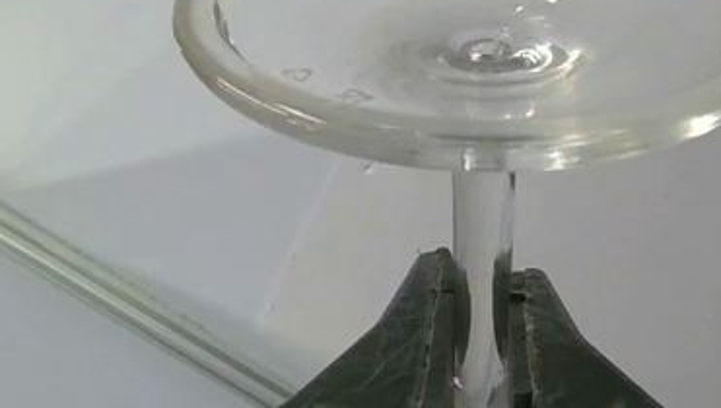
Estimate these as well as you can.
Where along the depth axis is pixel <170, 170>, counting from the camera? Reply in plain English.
Along the camera's viewing axis, pixel <170, 170> is 78.4 cm out.
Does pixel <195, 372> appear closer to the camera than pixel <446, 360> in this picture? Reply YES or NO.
NO
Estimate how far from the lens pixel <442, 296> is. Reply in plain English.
Measured from the camera, pixel <442, 296> is 12.1 cm away.
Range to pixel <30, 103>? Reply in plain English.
The estimated depth of pixel <30, 103> from the camera is 81.7 cm.
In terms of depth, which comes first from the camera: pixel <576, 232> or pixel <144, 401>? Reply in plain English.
Of pixel <144, 401> and pixel <576, 232>, the one nearer the lens is pixel <576, 232>.
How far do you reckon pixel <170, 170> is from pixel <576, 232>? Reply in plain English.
The straight-line distance between pixel <170, 170> and pixel <576, 232> is 37.5 cm.
